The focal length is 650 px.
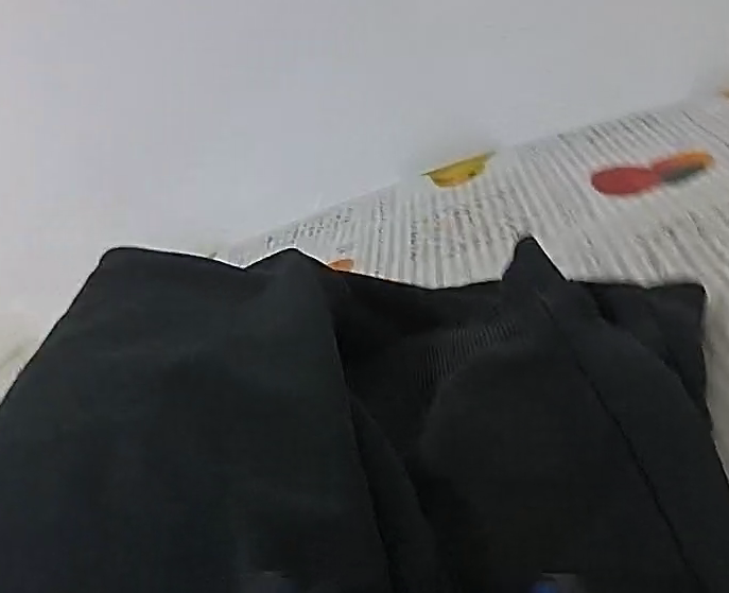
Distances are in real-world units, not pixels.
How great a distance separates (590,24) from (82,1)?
401mm

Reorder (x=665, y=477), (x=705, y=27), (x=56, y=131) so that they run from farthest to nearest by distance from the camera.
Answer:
(x=56, y=131), (x=705, y=27), (x=665, y=477)

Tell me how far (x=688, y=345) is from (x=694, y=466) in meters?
0.075

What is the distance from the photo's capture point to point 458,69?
48.9cm

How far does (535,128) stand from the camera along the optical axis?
506 millimetres

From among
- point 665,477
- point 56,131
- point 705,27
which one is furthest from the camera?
point 56,131

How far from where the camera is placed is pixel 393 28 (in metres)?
0.477

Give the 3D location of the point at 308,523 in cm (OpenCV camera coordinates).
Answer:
(-1.6, 6.1, 17.1)

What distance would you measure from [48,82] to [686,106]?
0.520 m

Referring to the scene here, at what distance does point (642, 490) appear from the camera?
161 mm

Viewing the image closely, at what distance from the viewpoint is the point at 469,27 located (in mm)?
473

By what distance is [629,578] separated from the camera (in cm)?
14.1

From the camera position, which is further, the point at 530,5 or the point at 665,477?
the point at 530,5

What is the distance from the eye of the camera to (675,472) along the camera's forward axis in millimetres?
162

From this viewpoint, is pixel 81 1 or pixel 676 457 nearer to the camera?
pixel 676 457

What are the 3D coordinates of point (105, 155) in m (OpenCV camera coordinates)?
(-0.223, -0.129, 0.529)

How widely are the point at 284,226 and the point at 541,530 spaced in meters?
0.429

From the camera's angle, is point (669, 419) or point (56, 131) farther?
point (56, 131)

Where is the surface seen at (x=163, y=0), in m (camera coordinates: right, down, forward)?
(-0.159, -0.241, 0.468)

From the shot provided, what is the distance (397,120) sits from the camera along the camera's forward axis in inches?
20.16

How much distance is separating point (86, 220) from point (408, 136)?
292 mm

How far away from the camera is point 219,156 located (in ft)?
1.740

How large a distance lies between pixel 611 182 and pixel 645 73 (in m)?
0.151
